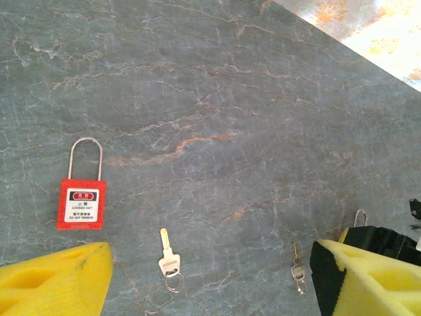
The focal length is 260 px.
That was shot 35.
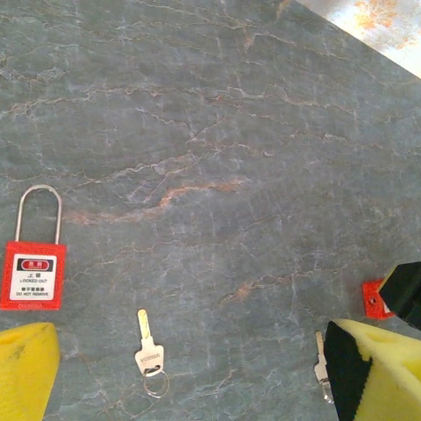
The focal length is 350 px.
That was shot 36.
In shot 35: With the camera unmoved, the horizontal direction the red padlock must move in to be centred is right.
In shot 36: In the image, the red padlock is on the left.
